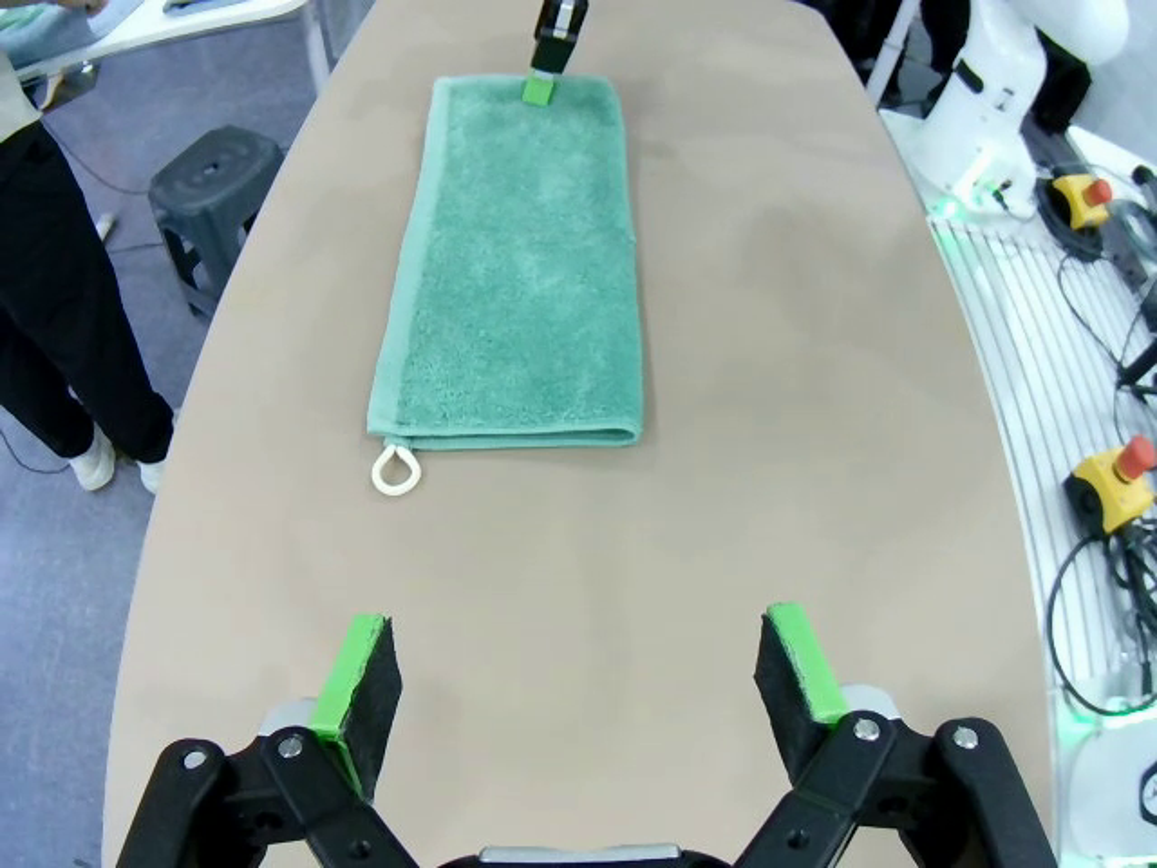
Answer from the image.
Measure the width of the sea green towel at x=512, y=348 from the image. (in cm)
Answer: 17.3 cm
